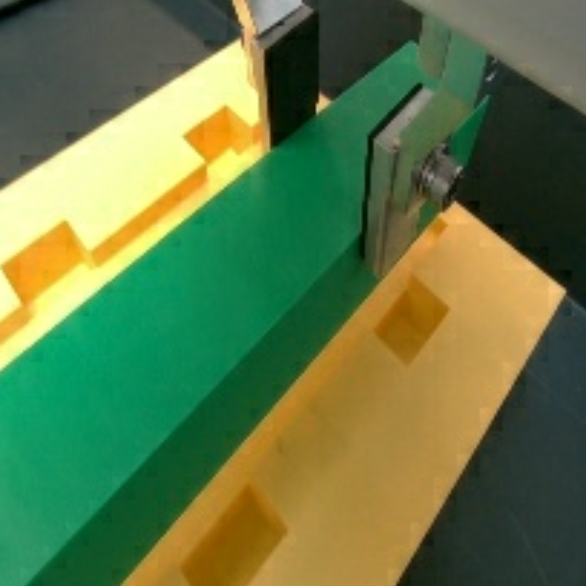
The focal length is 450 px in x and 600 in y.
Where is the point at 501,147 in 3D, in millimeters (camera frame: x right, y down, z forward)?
(130, -68, 274)

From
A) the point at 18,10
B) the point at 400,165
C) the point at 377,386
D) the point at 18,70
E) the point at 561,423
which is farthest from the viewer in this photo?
the point at 18,10

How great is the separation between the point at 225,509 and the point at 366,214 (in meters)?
0.103

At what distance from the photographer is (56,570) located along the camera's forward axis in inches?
3.41

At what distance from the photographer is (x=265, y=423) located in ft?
0.600

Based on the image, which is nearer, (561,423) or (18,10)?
(561,423)

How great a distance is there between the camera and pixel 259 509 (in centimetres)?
17.7

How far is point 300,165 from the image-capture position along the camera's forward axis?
138 mm

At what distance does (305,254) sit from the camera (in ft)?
0.397

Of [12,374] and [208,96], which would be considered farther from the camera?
[208,96]

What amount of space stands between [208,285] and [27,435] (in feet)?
0.152

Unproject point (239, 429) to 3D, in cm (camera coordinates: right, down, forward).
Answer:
(-1.4, 2.8, 12.2)

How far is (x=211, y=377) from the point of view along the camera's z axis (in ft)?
0.338

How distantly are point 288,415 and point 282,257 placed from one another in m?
0.078

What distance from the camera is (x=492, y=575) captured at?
0.200 metres

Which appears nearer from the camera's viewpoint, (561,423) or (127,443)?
(127,443)

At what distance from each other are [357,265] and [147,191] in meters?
0.142

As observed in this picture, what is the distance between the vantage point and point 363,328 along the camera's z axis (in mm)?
205

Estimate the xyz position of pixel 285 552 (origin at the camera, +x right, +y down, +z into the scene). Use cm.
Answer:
(-0.2, 6.7, 15.4)

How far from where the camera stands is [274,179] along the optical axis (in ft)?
0.445

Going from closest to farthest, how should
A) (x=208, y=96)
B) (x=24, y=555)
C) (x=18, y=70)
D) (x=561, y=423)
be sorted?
(x=24, y=555)
(x=561, y=423)
(x=208, y=96)
(x=18, y=70)

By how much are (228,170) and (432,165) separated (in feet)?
0.599

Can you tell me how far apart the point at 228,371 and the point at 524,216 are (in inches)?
9.51
